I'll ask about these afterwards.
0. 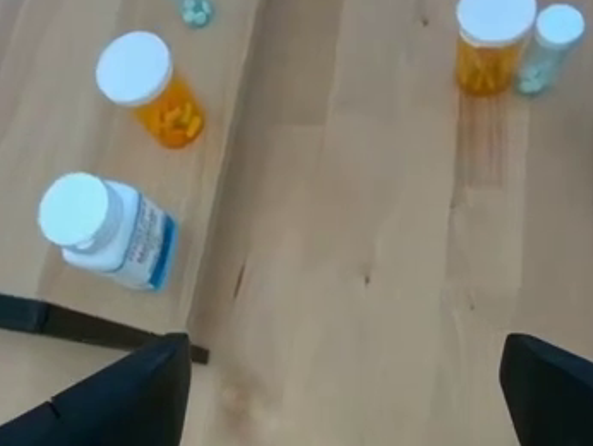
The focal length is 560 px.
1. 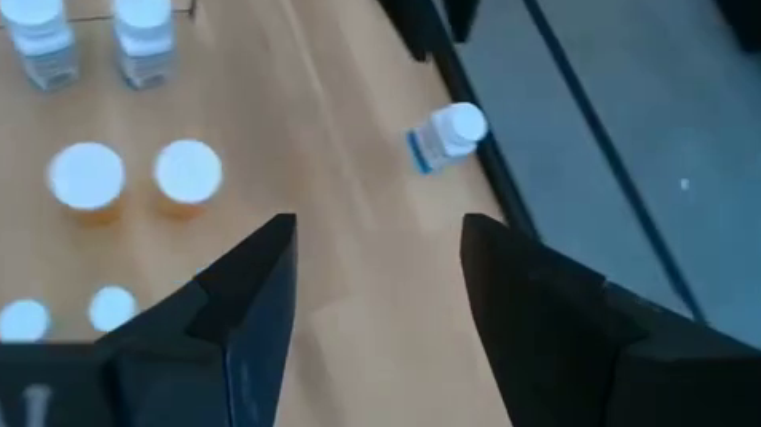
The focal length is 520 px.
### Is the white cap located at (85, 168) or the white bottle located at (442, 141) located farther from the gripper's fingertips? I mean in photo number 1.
white bottle

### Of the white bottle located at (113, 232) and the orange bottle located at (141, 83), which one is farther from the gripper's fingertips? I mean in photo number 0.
orange bottle

